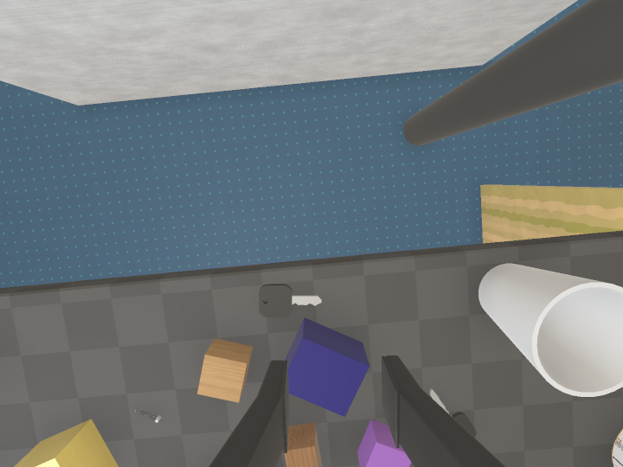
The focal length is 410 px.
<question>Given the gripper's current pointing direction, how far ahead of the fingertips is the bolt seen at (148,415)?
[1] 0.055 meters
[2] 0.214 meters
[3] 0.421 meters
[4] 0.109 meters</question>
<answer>2</answer>
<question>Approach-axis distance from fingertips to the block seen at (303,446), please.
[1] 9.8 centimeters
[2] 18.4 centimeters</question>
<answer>2</answer>
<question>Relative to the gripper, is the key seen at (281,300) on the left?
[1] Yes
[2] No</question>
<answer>1</answer>
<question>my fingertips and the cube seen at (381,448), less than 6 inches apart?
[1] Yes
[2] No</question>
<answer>2</answer>
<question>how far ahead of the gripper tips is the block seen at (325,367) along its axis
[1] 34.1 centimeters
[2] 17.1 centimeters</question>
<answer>2</answer>
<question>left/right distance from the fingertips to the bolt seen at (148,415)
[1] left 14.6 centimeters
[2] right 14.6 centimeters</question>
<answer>1</answer>
